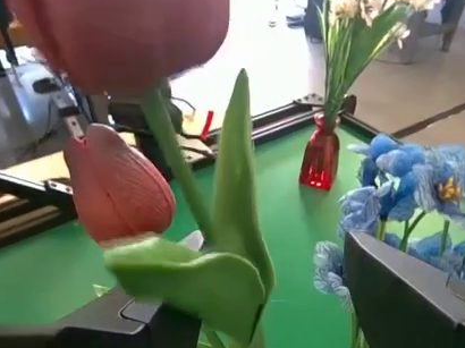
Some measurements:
sideways move to the leaf at column 196, row 287 - 2.1 centimeters to the left
